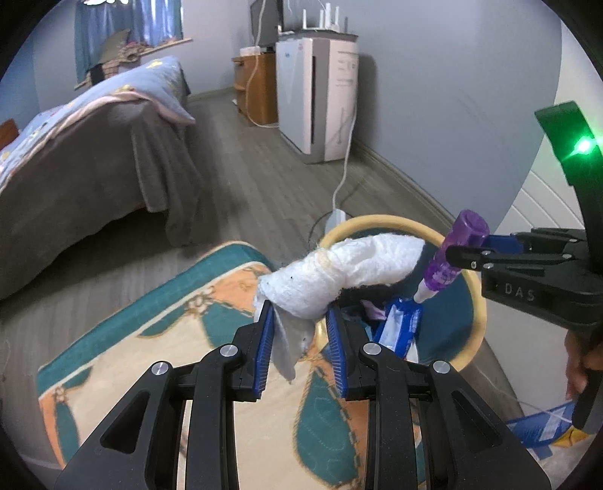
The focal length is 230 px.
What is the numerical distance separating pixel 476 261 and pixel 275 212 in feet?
2.248

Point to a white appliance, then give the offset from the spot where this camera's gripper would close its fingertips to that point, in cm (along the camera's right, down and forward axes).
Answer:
(320, 97), offset (7.1, -62.4, 63.5)

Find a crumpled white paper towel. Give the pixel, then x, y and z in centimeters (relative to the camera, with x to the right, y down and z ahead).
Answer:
(339, 271), at (1.8, 1.1, 11.0)

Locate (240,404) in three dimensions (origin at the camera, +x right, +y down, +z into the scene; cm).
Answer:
(-6.7, 16.9, 20.5)

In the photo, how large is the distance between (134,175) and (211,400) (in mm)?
653

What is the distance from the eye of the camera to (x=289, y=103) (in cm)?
90.5

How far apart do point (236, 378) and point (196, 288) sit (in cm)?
25.4

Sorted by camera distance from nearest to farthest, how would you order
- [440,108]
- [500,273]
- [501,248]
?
[500,273], [501,248], [440,108]

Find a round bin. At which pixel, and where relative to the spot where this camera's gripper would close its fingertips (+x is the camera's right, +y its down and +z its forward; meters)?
(477, 324), offset (0.232, 0.065, 0.100)

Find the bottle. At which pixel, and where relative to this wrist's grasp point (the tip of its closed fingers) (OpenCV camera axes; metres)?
(467, 230), offset (0.129, -0.049, 0.017)

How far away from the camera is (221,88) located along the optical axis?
91.08 inches

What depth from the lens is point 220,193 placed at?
0.846 meters

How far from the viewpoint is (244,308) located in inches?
11.04

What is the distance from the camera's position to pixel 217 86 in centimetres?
226.7

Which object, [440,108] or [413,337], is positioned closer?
[413,337]

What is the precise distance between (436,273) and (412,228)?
173 mm

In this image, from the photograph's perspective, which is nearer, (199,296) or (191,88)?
(199,296)

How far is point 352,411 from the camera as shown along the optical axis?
0.642ft

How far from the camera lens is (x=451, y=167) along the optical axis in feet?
1.957

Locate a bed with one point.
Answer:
(94, 151)

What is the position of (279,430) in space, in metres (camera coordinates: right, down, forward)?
(-0.024, 0.188, 0.185)

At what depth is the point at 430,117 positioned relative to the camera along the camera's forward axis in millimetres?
586
